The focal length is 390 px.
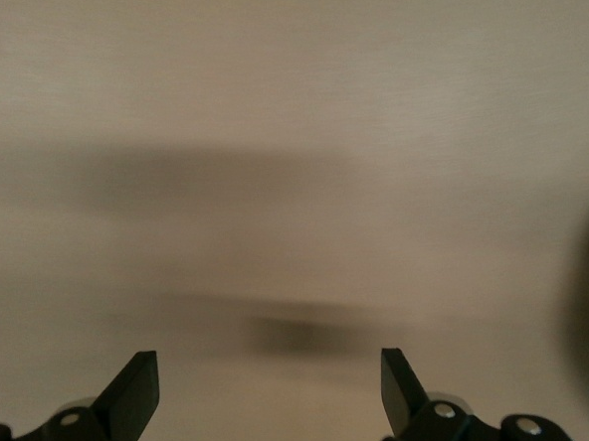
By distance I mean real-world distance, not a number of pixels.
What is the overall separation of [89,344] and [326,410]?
13.1 centimetres

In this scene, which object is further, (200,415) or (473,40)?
(200,415)

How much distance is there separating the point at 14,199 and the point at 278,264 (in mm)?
133

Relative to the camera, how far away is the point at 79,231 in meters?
0.19

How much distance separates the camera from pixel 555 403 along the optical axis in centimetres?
20.3

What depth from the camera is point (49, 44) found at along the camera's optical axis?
0.17 meters

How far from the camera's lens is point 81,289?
195 mm

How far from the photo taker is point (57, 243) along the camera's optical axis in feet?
0.63

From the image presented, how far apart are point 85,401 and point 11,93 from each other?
0.16 m

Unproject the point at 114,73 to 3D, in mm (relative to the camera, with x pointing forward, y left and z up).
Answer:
(175, 82, 68)

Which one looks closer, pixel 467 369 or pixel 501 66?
pixel 501 66

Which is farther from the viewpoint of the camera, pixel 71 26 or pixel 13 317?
pixel 13 317

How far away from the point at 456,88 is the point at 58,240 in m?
0.20

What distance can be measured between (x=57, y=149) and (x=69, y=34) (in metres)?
0.05

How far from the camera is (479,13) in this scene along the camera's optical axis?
16.8 cm

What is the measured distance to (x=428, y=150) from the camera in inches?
7.08

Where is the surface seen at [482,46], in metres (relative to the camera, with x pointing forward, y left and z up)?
(0.170, -0.084, 0.078)

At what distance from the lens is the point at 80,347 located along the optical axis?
202 mm

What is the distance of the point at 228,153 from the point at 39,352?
147mm

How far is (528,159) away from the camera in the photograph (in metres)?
0.18

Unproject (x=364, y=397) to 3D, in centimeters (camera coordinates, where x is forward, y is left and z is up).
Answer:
(20.6, -3.7, -9.5)
